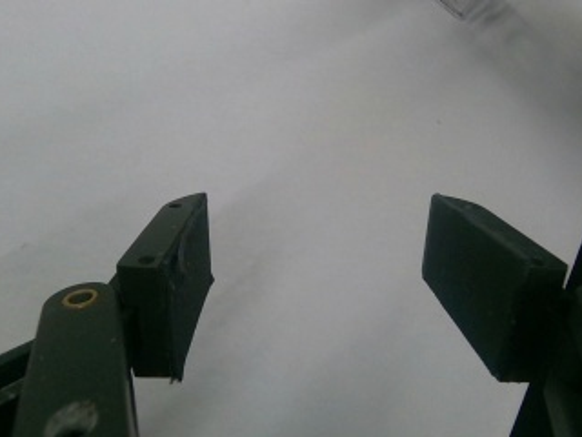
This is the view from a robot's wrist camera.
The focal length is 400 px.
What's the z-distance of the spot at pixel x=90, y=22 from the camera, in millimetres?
189 millimetres

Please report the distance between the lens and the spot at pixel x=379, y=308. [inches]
6.9 inches

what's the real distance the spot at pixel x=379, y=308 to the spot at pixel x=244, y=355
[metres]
0.065 metres

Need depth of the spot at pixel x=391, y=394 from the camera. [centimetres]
16.0 centimetres

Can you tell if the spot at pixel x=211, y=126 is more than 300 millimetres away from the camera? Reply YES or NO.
NO

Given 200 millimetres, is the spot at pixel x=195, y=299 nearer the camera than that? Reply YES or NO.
YES

